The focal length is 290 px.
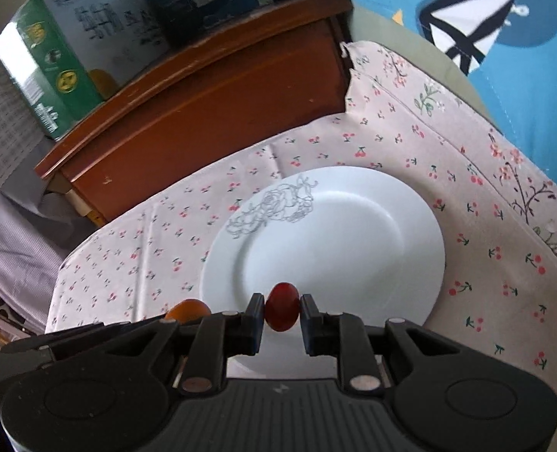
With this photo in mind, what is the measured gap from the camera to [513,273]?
15.1cm

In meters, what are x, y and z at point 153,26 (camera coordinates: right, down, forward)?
(-0.241, -0.387, 0.414)

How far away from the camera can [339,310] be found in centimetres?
19.4

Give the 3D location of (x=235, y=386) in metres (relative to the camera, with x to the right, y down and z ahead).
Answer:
(-0.009, 0.035, 0.055)

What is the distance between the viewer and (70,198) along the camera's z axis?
50.5 cm

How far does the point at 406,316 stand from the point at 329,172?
0.527 ft

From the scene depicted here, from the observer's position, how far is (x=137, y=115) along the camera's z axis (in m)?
0.312

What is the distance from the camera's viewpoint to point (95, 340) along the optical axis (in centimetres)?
15.5

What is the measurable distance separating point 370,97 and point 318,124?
0.078 metres

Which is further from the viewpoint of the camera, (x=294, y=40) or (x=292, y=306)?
(x=294, y=40)

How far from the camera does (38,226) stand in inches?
18.21

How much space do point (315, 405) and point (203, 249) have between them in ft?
0.860

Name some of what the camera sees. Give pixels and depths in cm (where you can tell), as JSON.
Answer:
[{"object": "green box", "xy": [46, 71]}, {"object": "orange", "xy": [188, 308]}, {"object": "small dark red fruit", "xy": [282, 306], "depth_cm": 13.2}]

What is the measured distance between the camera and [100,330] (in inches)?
6.40

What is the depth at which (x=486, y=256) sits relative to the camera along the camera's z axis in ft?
0.570

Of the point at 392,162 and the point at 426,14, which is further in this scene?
the point at 392,162

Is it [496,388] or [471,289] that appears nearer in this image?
[496,388]

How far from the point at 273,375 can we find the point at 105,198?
1.234 ft
